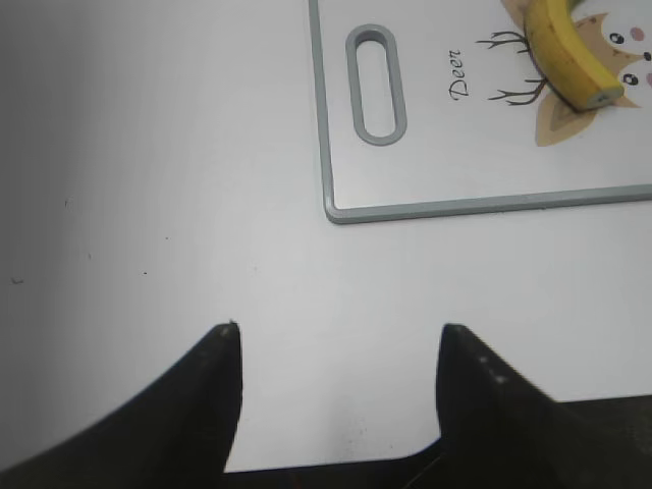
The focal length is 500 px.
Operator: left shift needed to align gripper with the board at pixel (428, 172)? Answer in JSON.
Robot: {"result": false}
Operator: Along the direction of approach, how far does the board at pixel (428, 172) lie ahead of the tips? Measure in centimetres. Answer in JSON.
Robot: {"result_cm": 26.2}
